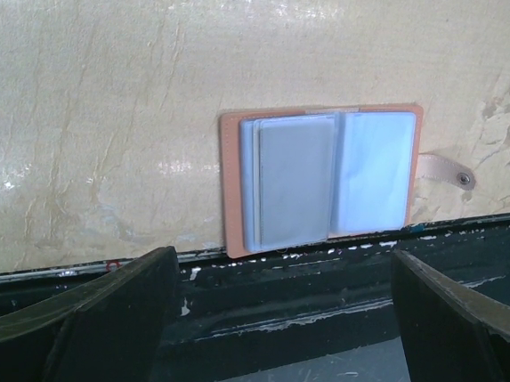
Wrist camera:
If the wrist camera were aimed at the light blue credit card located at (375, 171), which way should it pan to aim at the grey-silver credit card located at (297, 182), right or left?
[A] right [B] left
B
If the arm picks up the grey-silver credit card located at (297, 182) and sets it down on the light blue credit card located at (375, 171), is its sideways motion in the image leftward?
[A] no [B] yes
A
